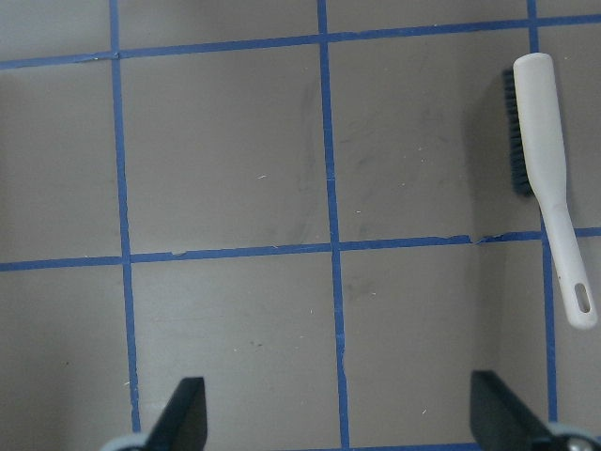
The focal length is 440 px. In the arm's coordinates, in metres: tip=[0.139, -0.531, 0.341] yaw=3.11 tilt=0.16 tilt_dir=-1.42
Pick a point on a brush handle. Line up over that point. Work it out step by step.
Brush handle: pixel (532, 69)
Going straight down, the gripper lands at: (325, 291)
Gap right in the image ≈ 0.212 m
Gap up in the image ≈ 0.223 m
Image right, in the arm's axes = (cos(yaw), sin(yaw)) = (cos(3.11), sin(3.11)) = (-1.000, 0.032)
Image up, in the arm's axes = (-sin(yaw), cos(yaw)) = (-0.032, -1.000)
Move = gap right × image right + gap up × image up = 0.212 × (-1.000, 0.032) + 0.223 × (-0.032, -1.000) = (-0.219, -0.216) m
Target = tip + move = (0.139, -0.531) + (-0.219, -0.216) = (-0.080, -0.747) m
Length of the move = √((-0.219)² + (-0.216)²) = 0.308 m
Lined up before moving (within 0.02 m)? 0.308 ≥ 0.02, so no
